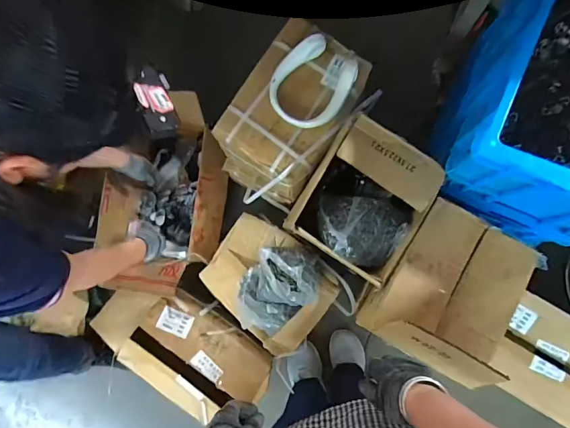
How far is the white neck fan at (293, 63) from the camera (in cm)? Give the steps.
Opposite edges: (352, 58), (297, 127)
Real span: about 19.4 cm
Span in pixels = sqrt((352 - 297)^2 + (127 - 58)^2) = 88 px
Focal length: about 380 px
Depth = focal length * real span / span in pixels = 380 * 19.4 / 88 = 83.8 cm
